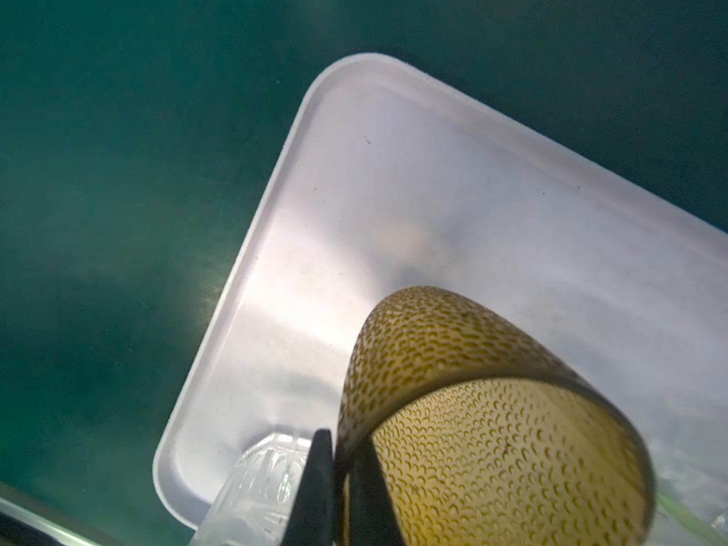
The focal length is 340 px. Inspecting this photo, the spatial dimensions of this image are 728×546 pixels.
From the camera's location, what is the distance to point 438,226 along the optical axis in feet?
0.60

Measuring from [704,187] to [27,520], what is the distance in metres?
0.44

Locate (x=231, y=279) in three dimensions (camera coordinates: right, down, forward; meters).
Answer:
(-0.074, 0.003, 0.180)

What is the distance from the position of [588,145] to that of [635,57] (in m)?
0.04

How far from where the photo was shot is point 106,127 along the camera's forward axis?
6.61 inches

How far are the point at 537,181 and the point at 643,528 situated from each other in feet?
0.47

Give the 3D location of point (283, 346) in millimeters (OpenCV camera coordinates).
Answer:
(-48, 39, 194)

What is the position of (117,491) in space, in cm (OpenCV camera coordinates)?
(-16.1, 13.2, 21.2)

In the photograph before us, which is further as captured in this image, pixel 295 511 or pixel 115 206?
pixel 115 206

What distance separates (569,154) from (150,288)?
237mm

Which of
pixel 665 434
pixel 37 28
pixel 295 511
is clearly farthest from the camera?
pixel 665 434

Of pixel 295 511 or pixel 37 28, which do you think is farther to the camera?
pixel 37 28

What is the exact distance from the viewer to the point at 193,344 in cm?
19.4

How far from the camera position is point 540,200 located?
7.19 inches

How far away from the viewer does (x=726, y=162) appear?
0.609 ft

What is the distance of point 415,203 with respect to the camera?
18.1 cm

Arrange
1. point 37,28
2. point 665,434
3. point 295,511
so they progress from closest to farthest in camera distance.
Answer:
point 295,511 < point 37,28 < point 665,434

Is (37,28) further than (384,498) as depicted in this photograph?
Yes

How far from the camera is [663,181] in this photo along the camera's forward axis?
0.19 m

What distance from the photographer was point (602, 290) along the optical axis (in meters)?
0.19

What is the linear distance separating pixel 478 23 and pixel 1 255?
0.962 feet

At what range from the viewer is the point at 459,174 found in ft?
0.58

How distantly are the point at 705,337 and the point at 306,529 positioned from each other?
0.23 metres
